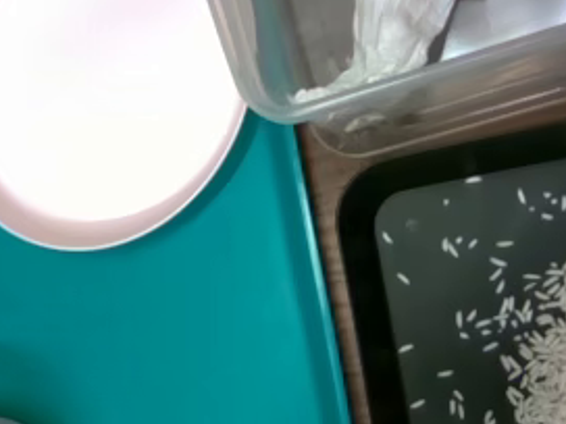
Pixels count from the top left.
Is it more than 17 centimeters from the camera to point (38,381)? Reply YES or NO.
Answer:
YES
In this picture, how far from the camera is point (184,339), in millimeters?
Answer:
339 millimeters
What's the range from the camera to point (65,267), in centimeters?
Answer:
35.9 centimeters
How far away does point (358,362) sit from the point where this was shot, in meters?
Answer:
0.315 meters
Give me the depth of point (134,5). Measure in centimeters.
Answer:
35.5 centimeters
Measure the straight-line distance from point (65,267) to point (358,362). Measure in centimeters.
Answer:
16.4 centimeters
